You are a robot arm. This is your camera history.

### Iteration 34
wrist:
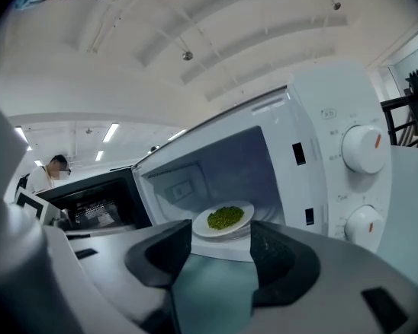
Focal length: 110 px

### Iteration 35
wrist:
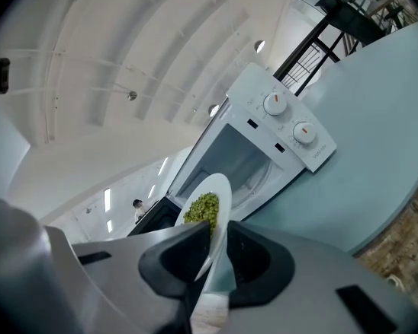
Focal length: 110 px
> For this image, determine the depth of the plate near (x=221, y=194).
Depth: 5.2 inches.
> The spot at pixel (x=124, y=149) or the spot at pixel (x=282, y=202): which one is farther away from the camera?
Probably the spot at pixel (x=124, y=149).
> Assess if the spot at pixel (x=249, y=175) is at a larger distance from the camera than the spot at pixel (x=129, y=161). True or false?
False.
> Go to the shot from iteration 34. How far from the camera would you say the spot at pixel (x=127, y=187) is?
Looks like 9.8 inches.
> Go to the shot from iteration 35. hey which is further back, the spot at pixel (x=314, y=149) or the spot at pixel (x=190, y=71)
The spot at pixel (x=190, y=71), by depth.
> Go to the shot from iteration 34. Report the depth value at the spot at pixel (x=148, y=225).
About 10.3 inches from the camera.
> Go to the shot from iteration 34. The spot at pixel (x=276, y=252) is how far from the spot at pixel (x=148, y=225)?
Around 11.8 inches, point to point.
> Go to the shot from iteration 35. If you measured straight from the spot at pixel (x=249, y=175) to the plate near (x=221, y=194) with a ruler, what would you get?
11.8 inches or so.
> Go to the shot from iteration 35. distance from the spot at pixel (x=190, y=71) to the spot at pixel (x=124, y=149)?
Best guess: 130.5 inches.
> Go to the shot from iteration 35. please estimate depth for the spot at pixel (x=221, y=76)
Somewhere near 167.0 inches.
